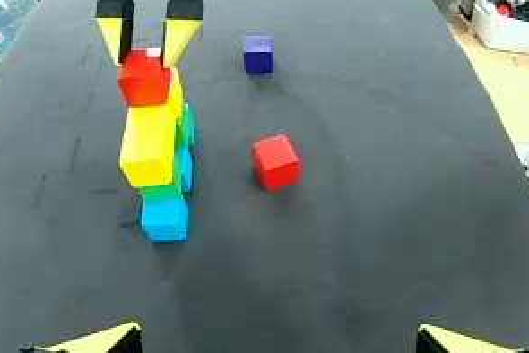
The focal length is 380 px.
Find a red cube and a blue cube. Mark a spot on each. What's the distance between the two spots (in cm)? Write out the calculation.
Red cube: at (273, 156), depth ≈ 30.7 cm
Blue cube: at (162, 215), depth ≈ 27.9 cm
Gap in the image plane ≈ 9.7 cm
Depth gap = 30.7 − 27.9 = 2.8 cm
Straight-line distance = √(gap in the image plane² + depth gap²) = √(9.7² + 2.8²) = 10.1 cm
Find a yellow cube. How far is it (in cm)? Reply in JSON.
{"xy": [149, 126], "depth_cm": 24.8}
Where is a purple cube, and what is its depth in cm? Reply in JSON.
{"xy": [257, 45], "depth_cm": 38.5}
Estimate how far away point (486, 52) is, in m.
1.628
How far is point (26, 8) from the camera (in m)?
1.575
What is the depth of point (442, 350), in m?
0.091
